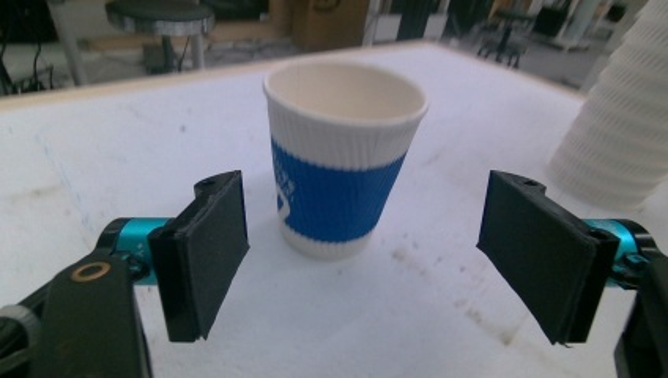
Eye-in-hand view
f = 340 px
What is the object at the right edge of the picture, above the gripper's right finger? It appears to be a stack of white ribbed cups.
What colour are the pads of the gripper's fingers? The pads of the gripper's fingers are black.
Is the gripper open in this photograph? Yes, it is open.
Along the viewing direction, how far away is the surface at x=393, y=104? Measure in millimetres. 183
